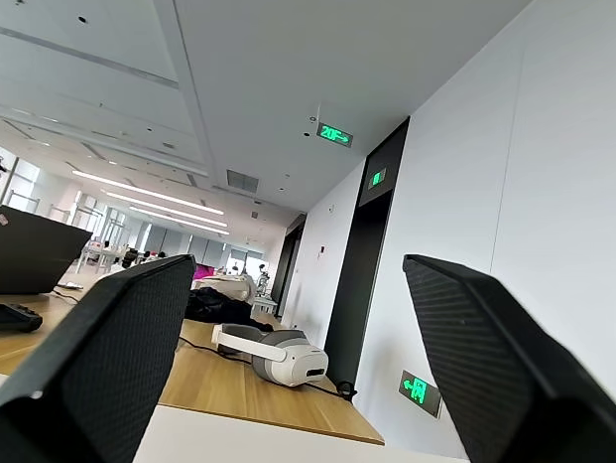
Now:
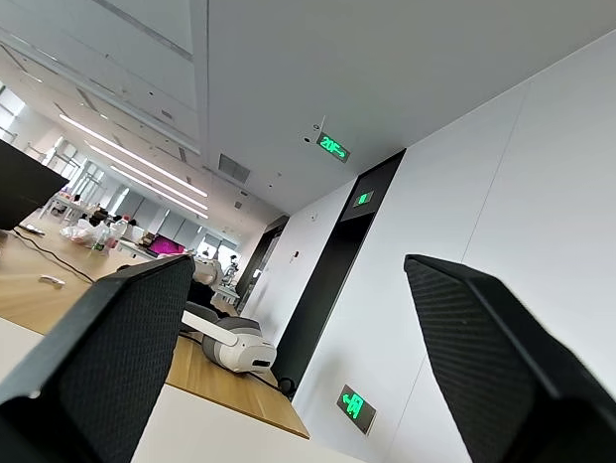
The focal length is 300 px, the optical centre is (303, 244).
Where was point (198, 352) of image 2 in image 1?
[250, 373]
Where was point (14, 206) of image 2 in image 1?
[49, 268]
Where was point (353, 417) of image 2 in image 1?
[420, 402]
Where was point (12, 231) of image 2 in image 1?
[52, 292]
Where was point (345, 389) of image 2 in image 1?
[404, 375]
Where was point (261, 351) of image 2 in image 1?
[312, 359]
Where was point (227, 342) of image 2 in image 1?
[276, 358]
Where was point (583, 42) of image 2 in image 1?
out of view
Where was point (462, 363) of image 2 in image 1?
on the gripper
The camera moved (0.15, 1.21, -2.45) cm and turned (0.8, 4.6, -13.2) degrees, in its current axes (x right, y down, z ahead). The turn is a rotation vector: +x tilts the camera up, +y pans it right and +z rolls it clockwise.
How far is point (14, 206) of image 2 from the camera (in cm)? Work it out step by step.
Match in image 1: (49, 268)
Lens distortion: small
Without the rotation = (49, 268) rotated by (-0.8, -4.6, 13.2) degrees = (6, 208)
Disparity in x = 6 - 14 = -8 px, too small to triangulate
Estimated depth ~ 86.0 cm
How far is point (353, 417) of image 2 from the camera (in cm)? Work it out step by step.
Match in image 1: (420, 402)
Lens distortion: small
Without the rotation = (420, 402) rotated by (-0.8, -4.6, 13.2) degrees = (355, 423)
Disparity in y = 423 - 417 = 6 px, too small to triangulate
Estimated depth ~ 145.3 cm
